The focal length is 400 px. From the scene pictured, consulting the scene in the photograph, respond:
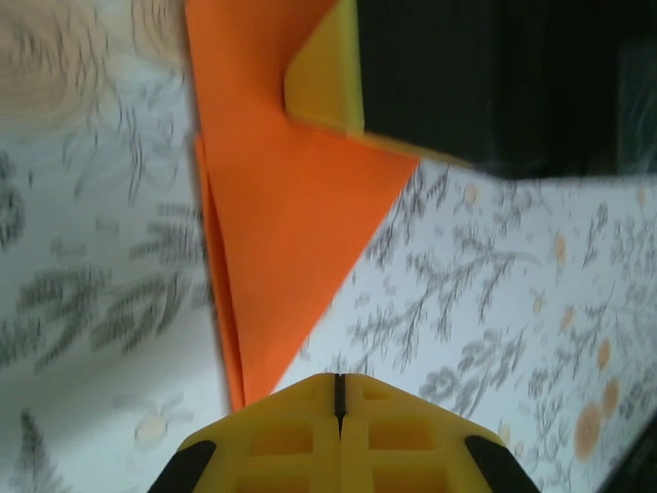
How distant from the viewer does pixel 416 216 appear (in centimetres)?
17.0

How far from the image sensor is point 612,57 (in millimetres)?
71

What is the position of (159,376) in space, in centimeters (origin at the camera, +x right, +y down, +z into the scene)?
(-4.9, 3.7, 11.3)

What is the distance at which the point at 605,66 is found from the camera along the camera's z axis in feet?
0.239

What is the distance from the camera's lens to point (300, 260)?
0.449 ft

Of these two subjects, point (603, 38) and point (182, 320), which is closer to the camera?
point (603, 38)

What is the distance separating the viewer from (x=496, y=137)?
8.4cm

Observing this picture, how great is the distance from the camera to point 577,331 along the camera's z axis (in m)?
0.261

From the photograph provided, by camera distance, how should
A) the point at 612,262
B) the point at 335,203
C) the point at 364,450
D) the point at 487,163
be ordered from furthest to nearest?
1. the point at 612,262
2. the point at 335,203
3. the point at 487,163
4. the point at 364,450

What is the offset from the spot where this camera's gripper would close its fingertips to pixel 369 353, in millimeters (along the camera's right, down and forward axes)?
(13, 8, 64)

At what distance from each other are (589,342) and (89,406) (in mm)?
296

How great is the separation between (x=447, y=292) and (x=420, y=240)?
30mm

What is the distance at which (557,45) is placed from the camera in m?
0.079

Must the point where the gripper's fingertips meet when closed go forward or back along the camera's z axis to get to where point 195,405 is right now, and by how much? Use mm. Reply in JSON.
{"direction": "forward", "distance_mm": 25}

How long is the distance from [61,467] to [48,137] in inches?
3.25

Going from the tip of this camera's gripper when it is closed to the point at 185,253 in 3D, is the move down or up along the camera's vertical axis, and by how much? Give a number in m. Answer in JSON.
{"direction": "up", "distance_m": 0.033}

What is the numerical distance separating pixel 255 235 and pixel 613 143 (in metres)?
0.094

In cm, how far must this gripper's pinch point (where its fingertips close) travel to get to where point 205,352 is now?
4.8

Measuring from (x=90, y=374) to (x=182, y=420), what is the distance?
2.9 centimetres

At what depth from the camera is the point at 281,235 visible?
5.21 inches

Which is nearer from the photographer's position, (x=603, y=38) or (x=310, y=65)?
(x=603, y=38)

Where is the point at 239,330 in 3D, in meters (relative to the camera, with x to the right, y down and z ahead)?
(-0.029, 0.026, 0.125)

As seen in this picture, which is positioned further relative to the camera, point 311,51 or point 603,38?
point 311,51

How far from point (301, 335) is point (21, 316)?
7.9 centimetres

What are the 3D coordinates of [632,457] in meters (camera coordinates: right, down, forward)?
(0.246, 0.172, 0.324)

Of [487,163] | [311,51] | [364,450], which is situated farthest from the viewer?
[311,51]

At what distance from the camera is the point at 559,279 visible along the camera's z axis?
0.245m
